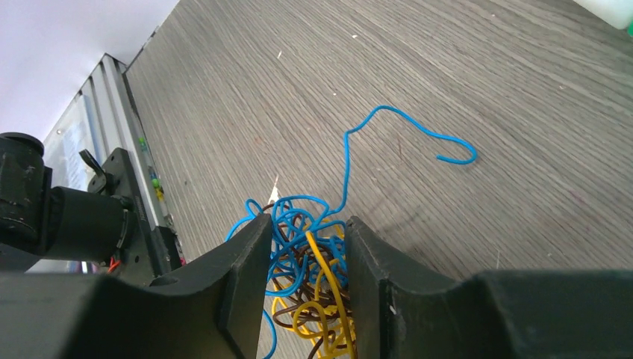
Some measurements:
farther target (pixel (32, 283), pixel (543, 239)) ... pixel (543, 239)
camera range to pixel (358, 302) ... 4.1 inches
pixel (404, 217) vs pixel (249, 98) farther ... pixel (249, 98)
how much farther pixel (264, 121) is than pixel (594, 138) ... 4.6 inches
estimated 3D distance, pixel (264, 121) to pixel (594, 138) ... 8.0 inches
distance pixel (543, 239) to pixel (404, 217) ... 2.5 inches
